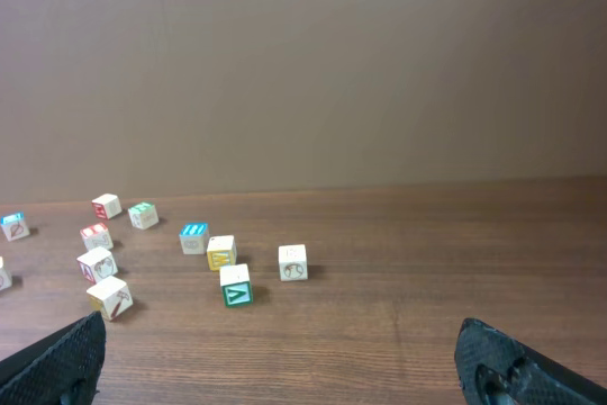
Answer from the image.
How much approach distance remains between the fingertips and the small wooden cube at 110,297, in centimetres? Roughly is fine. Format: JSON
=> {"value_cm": 22}
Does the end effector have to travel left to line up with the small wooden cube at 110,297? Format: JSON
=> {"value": true}
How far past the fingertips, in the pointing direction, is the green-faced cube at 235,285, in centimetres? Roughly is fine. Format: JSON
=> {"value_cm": 23}
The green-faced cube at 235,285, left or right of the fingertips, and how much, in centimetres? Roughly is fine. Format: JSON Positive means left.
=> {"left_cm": 5}
